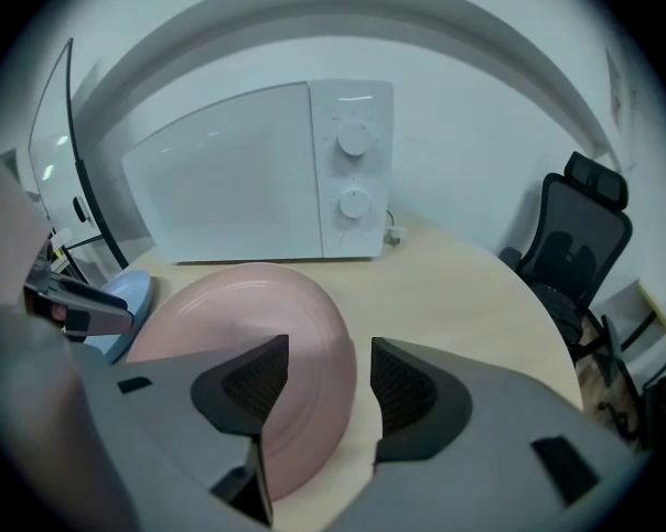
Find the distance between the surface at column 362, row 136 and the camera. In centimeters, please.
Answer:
roughly 15.1 cm
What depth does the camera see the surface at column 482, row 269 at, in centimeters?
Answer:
roughly 25.7 cm
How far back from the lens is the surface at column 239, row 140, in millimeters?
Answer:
roughly 156 mm
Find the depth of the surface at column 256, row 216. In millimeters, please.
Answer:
roughly 222 mm
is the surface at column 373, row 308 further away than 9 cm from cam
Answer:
yes
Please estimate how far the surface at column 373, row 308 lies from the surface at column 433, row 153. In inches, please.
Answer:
roughly 24.3 in
